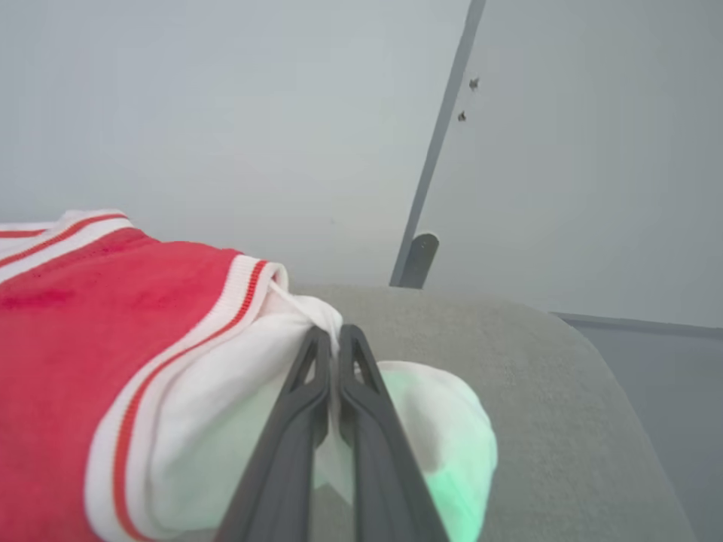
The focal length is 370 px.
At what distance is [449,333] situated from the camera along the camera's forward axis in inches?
13.35

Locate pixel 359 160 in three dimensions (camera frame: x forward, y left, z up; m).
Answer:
(0.441, 0.003, 0.129)

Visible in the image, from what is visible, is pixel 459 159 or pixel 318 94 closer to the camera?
pixel 318 94

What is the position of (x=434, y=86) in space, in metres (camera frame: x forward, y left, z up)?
(0.387, -0.074, 0.189)

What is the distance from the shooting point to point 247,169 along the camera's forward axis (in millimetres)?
439

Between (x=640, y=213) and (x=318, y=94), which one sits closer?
(x=318, y=94)

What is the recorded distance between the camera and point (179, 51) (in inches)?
13.49

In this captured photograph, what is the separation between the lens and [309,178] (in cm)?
45.3

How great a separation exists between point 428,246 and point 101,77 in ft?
1.526

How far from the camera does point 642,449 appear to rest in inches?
11.69

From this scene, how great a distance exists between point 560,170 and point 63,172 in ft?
2.074

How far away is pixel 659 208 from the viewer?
0.572 meters

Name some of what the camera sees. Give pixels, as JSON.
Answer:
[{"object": "garment", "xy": [22, 345]}]

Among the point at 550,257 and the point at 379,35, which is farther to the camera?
the point at 550,257

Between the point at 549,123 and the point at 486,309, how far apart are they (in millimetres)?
257

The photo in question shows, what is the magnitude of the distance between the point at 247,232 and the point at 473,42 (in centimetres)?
34.3

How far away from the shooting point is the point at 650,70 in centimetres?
42.4

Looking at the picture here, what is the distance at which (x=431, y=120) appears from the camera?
41.4 cm
